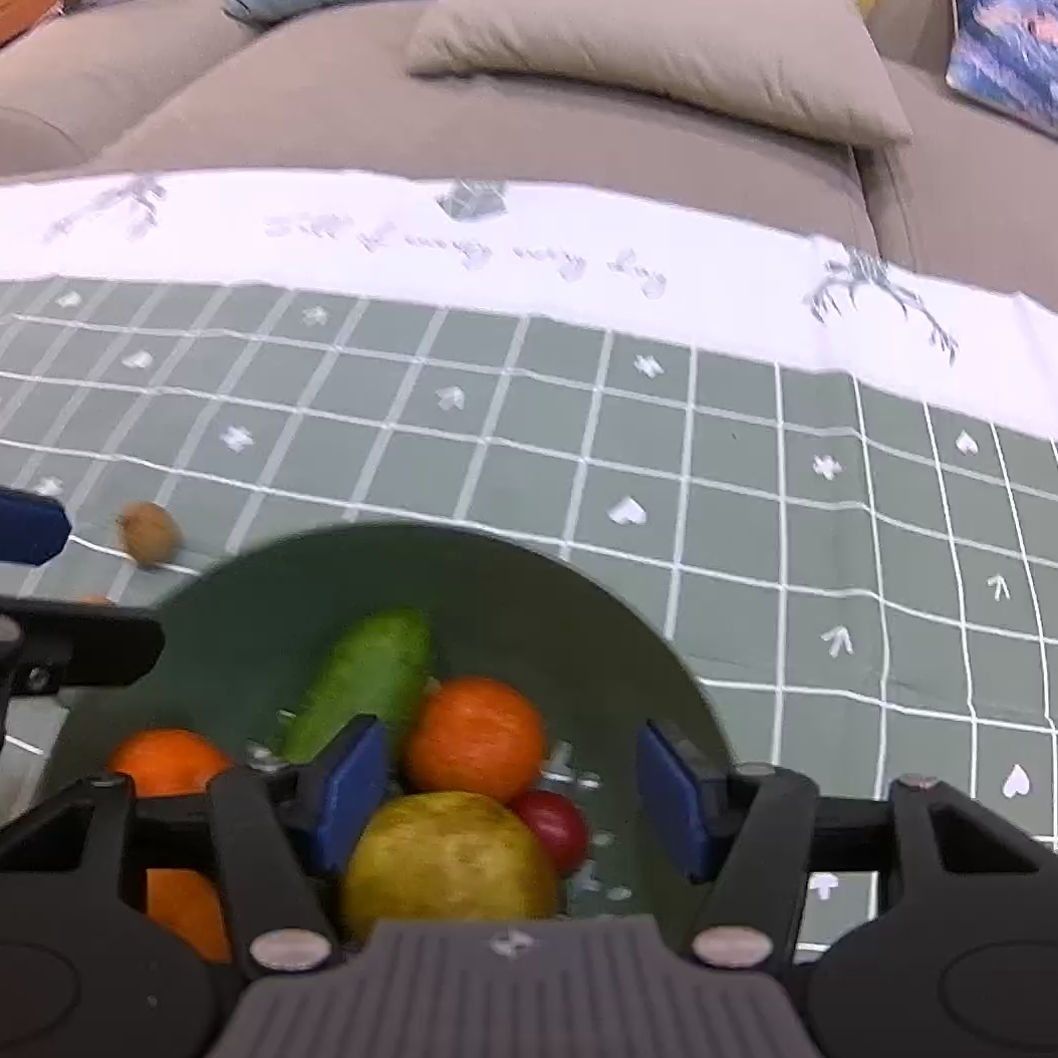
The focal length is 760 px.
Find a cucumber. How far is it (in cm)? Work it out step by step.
Pixel: (376, 668)
Edges: (321, 668), (411, 719)
Span in pixels = sqrt((411 - 321)^2 + (719 - 668)^2) = 103 px
Physical span: about 3.3 cm
Distance from the camera = focal length * physical span / span in pixels = 760 * 3.3 / 103 = 24.3 cm
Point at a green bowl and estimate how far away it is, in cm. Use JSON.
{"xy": [511, 613], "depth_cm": 23.7}
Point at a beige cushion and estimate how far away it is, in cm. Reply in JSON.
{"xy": [739, 29], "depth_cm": 51.5}
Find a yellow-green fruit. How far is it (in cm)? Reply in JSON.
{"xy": [433, 853], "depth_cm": 19.3}
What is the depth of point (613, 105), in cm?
55.8
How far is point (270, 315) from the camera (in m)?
0.409
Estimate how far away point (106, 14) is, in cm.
66.0
